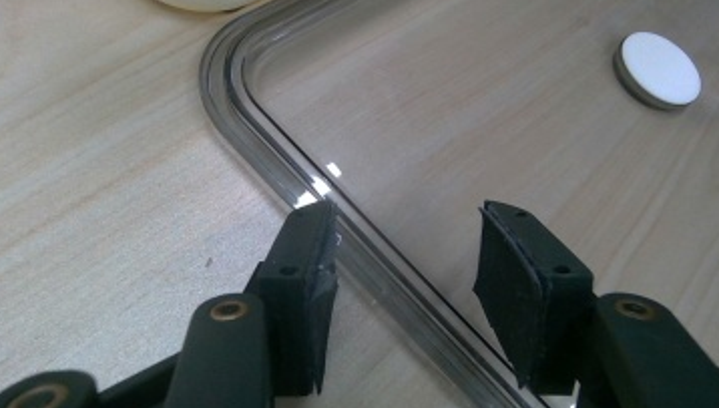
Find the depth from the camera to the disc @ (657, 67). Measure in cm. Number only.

17.1

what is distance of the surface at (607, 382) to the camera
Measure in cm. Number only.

6.3

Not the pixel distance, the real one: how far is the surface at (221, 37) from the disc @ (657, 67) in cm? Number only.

16.5

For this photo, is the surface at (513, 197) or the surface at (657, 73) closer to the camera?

surface at (513, 197)

